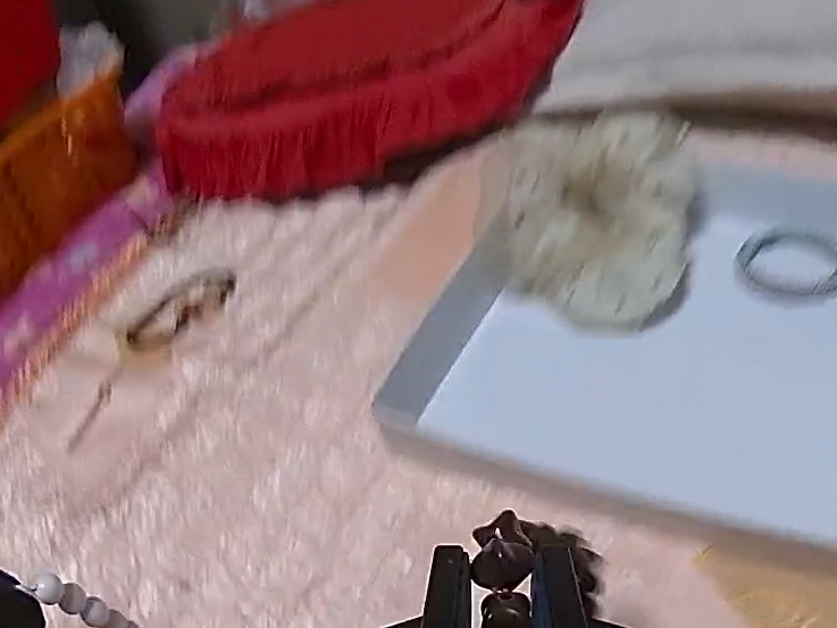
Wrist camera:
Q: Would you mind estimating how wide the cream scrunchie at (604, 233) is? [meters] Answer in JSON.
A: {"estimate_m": 0.096}
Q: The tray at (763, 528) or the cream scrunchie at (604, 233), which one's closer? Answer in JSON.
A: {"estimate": "tray"}
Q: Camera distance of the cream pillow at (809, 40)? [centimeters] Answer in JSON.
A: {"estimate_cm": 36.5}
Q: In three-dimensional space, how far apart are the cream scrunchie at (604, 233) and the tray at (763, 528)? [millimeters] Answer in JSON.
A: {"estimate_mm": 171}
